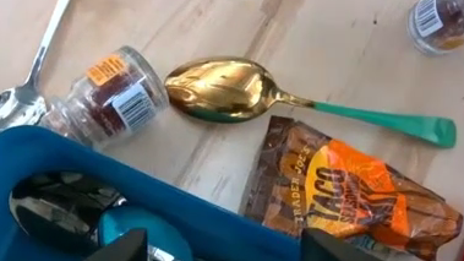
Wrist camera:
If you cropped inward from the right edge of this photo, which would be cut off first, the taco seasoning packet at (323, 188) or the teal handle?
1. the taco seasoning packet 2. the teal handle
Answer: 2
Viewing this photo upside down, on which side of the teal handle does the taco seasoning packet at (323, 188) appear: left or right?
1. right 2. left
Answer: 1
